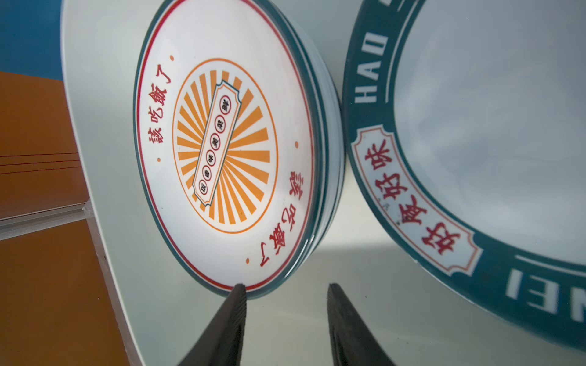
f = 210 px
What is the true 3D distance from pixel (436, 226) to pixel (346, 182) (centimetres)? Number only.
5.7
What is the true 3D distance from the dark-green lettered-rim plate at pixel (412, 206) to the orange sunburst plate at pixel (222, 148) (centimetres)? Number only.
12.9
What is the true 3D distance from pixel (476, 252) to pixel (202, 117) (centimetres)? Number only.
18.6
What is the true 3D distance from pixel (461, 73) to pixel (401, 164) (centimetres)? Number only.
4.8
